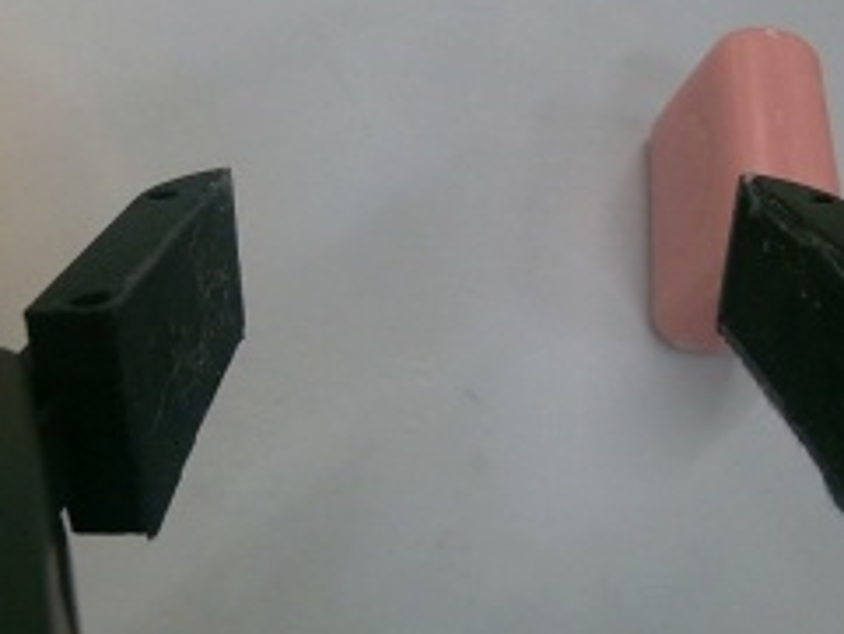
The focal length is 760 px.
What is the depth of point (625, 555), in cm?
18.5
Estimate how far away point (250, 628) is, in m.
0.16
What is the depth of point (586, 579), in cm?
18.1
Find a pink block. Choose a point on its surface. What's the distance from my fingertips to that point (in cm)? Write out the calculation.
Where the fingertips would meet: at (502, 255), depth ≈ 11.2 cm
Pink block: at (740, 124), depth ≈ 18.9 cm
Forward = object depth − fingertip depth = 18.9 − 11.2 = 7.7 cm
Right of the fingertips ≈ 6.6 cm
Down from the fingertips ≈ -3.1 cm
Total distance = √(forward² + right² + down²) = √(7.7² + 6.6² + (-3.1)²) = 10.6 cm
